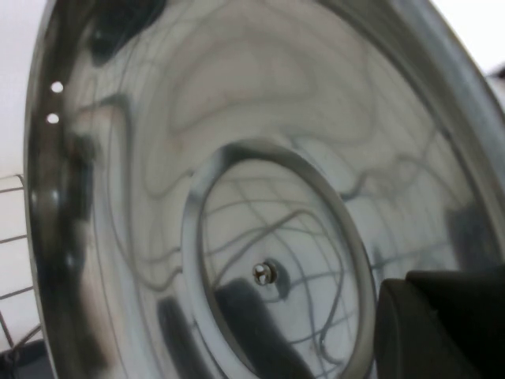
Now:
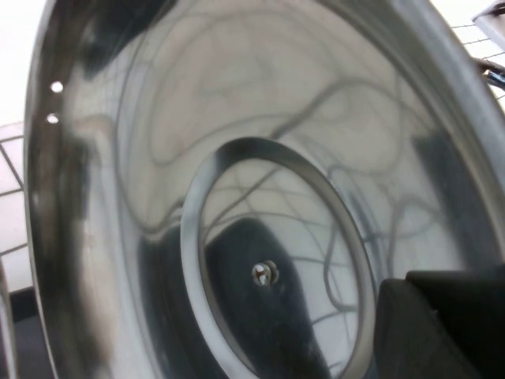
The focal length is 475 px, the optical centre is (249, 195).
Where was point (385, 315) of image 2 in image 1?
on the gripper
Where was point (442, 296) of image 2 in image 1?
on the gripper
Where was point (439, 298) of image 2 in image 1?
on the gripper
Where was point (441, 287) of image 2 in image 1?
on the gripper
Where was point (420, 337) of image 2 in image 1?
on the gripper
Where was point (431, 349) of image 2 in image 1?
on the gripper
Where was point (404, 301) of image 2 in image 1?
on the gripper
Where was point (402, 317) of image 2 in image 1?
on the gripper
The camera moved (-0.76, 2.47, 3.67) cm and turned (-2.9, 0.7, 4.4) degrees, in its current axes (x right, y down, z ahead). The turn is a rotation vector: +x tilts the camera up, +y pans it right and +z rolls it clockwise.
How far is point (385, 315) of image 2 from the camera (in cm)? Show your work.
In image 1: it moves with the camera, so can't triangulate
Estimated depth: about 10.2 cm
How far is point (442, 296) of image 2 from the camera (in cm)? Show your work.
In image 1: it moves with the camera, so can't triangulate
Estimated depth: about 9.7 cm
